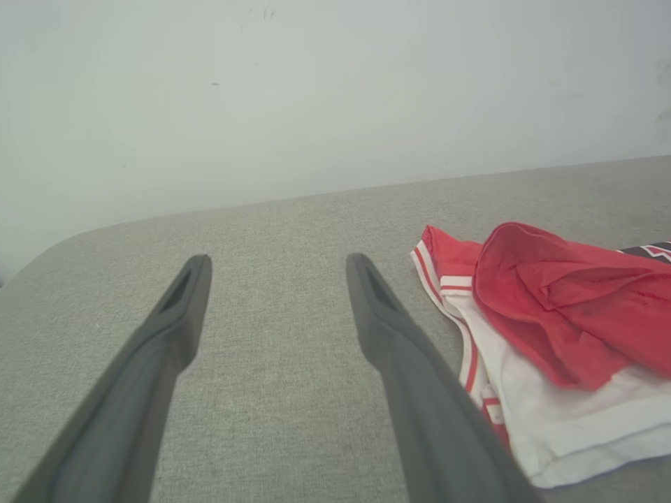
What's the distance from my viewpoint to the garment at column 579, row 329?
228 millimeters.
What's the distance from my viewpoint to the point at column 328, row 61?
571 millimeters.
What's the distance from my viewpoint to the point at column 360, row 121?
631 millimeters.
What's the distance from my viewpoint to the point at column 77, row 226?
661 millimeters.
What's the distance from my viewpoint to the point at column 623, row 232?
358 millimeters.
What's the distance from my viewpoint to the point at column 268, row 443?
203 millimeters.
